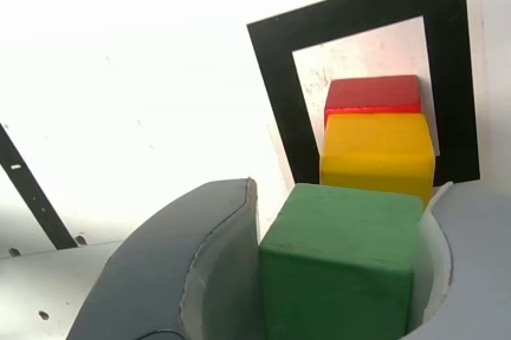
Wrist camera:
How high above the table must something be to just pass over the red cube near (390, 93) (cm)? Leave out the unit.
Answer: 3.9
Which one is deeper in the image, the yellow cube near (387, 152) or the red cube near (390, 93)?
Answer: red cube
